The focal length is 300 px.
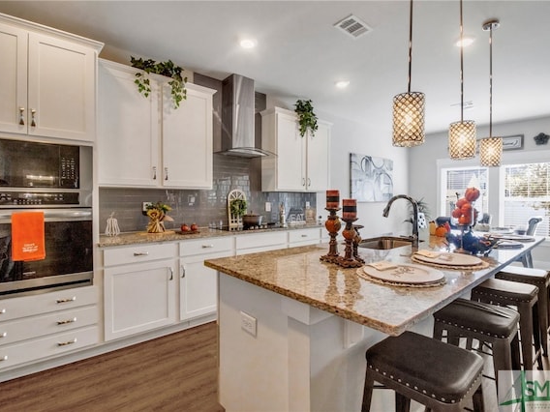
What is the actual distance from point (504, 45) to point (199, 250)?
11.4ft

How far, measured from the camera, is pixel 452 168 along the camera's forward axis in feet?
20.5

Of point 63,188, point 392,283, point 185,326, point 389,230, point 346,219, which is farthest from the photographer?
point 389,230

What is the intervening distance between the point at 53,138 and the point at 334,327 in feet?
7.81

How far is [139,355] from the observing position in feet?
8.25

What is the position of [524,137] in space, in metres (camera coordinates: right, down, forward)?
(4.49, -1.23, 5.28)

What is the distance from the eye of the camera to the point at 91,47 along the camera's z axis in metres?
2.47

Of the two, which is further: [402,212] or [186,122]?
[402,212]

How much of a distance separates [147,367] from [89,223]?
3.90 ft

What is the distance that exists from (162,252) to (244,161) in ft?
5.63

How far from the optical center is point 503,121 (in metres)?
5.41

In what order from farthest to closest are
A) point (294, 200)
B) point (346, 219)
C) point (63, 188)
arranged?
point (294, 200) → point (63, 188) → point (346, 219)

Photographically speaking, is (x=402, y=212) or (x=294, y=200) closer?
(x=294, y=200)

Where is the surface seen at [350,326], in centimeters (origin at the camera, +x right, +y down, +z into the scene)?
(32, 51, 127)

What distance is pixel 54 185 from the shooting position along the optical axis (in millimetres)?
2312

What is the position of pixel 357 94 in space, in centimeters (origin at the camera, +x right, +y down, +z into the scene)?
(114, -154, 413)

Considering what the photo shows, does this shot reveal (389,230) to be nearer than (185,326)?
No

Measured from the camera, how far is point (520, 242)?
8.09 ft

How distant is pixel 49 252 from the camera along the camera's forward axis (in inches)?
89.8

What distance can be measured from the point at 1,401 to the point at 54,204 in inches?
50.7

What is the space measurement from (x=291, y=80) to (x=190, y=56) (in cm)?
122

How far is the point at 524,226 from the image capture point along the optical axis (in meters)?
5.34

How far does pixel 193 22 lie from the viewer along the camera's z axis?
2472 millimetres
